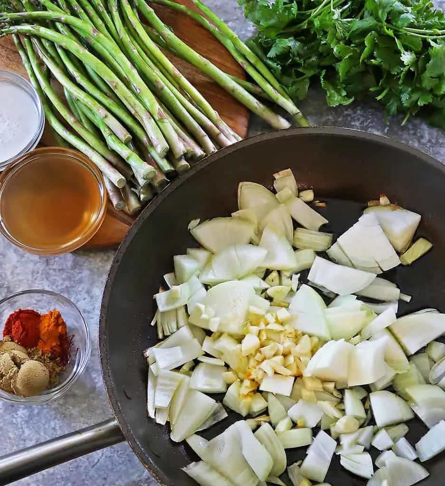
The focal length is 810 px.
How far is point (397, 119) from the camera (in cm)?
62.9
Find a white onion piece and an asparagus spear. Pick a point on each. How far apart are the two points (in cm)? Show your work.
White onion piece: at (339, 277), depth ~ 57.5 cm
Asparagus spear: at (58, 124), depth ~ 60.5 cm
Gap in the image plane ~ 23.5 cm
Depth gap = 60.5 - 57.5 = 3.0 cm
Distance = sqrt(gap in the image plane**2 + depth gap**2) = sqrt(23.5**2 + 3.0**2) = 23.7 cm
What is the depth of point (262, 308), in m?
0.565
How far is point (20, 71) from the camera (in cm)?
63.4
